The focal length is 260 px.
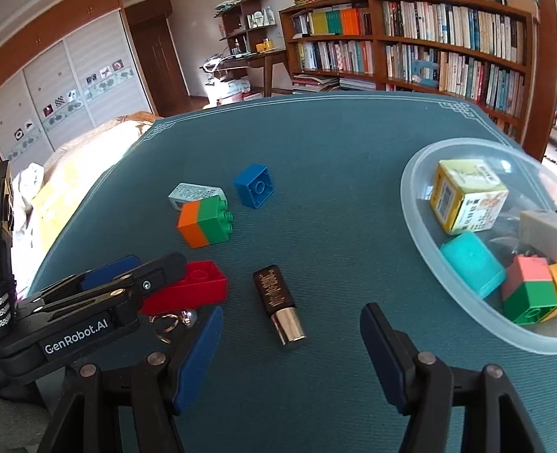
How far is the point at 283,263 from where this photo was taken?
198 mm

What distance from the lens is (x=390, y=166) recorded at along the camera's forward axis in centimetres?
25.6

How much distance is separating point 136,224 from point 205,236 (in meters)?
0.131

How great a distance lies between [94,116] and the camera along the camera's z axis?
238.1cm

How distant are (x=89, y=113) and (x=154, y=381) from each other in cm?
358.7

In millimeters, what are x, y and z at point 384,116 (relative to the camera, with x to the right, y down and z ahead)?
(166, -179, 354)

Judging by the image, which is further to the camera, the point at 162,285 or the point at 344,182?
the point at 344,182

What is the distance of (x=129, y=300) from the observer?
0.094 meters

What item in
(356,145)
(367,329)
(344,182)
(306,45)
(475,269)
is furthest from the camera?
(306,45)

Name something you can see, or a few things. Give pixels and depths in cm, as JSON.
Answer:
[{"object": "bowl", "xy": [420, 223], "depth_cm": 14.5}, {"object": "desk", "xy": [336, 157], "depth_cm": 28.5}, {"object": "small brown bottle", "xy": [277, 302], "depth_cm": 15.6}]

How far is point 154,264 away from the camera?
0.141 m

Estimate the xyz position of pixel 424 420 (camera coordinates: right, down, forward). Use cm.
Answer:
(3.6, 4.8, 4.2)

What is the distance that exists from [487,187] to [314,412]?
0.194m

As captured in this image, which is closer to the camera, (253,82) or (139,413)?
(139,413)

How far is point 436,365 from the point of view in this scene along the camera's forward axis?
62mm

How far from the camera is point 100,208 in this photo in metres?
0.346

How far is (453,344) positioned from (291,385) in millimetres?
108

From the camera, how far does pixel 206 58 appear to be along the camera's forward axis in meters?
3.054
